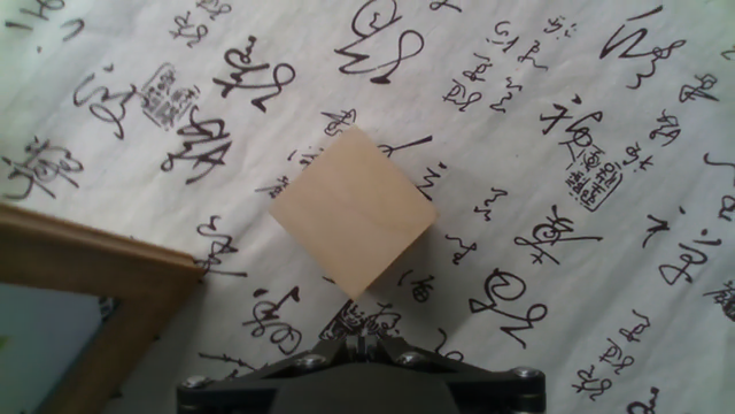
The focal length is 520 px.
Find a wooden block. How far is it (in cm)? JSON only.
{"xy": [353, 213], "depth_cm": 24.6}
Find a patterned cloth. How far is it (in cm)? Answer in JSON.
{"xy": [597, 104], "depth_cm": 30.9}
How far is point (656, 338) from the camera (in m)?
0.306
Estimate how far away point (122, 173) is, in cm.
30.5
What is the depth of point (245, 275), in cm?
30.5
